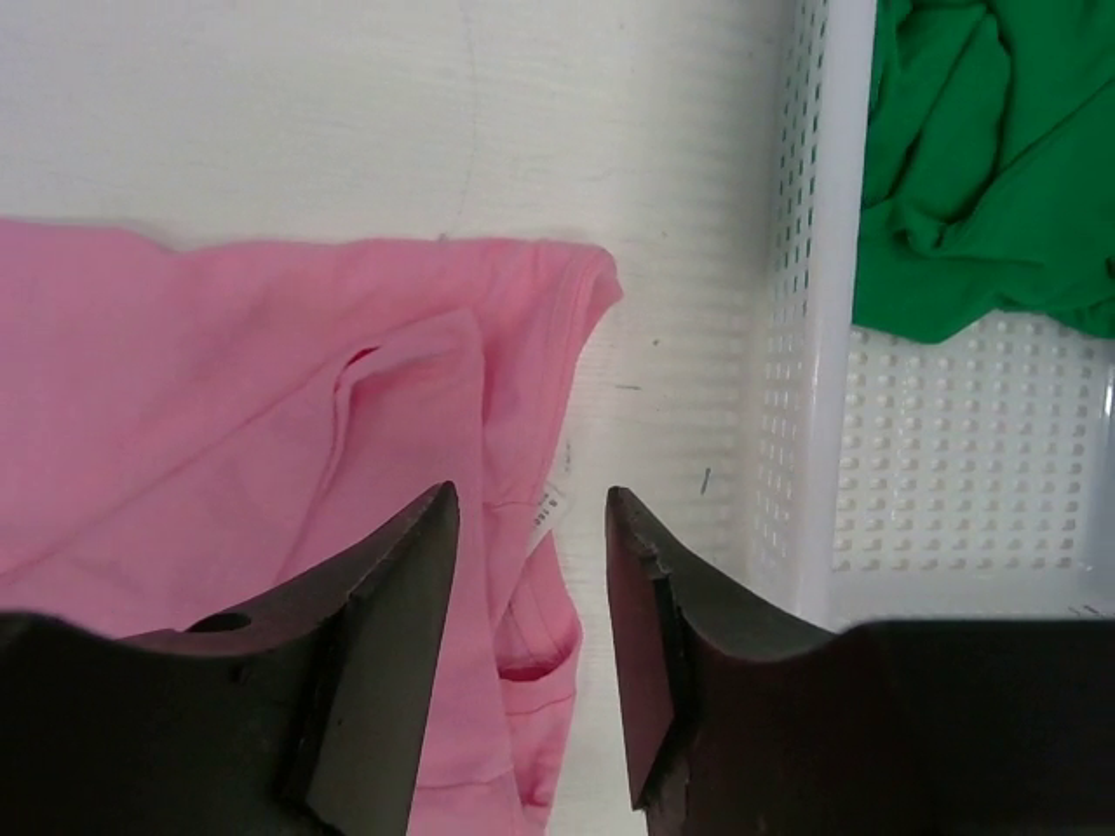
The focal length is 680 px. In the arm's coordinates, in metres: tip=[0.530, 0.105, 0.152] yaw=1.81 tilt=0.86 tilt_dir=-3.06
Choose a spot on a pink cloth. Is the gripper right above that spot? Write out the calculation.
Pink cloth: pixel (227, 410)
Spot straight below the gripper: (482, 455)
Error right in the image ≈ -0.097 m
Error up in the image ≈ 0.017 m
Image right, in the arm's axes = (cos(yaw), sin(yaw)) = (cos(1.81), sin(1.81)) = (-0.237, 0.972)
Image up, in the arm's axes = (-sin(yaw), cos(yaw)) = (-0.972, -0.237)
Move = error right × image right + error up × image up = -0.097 × (-0.237, 0.972) + 0.017 × (-0.972, -0.237) = (0.006, -0.098) m
New position = tip + move = (0.530, 0.105) + (0.006, -0.098) = (0.536, 0.007) m
Distance to move = √(0.006² + (-0.098)²) = 0.098 m
Lined up (within 0.02 m)? 0.098 ≥ 0.02, so no
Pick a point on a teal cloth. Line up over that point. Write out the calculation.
Teal cloth: pixel (988, 178)
Spot straight below the gripper: (482, 455)
Error right in the image ≈ 0.193 m
Error up in the image ≈ 0.111 m
Image right, in the arm's axes = (cos(yaw), sin(yaw)) = (cos(1.81), sin(1.81)) = (-0.237, 0.972)
Image up, in the arm's axes = (-sin(yaw), cos(yaw)) = (-0.972, -0.237)
Move = error right × image right + error up × image up = 0.193 × (-0.237, 0.972) + 0.111 × (-0.972, -0.237) = (-0.154, 0.161) m
New position = tip + move = (0.530, 0.105) + (-0.154, 0.161) = (0.376, 0.266) m
Distance to move = √((-0.154)² + 0.161²) = 0.223 m
Lined up before moving (within 0.02 m)? 0.223 ≥ 0.02, so no
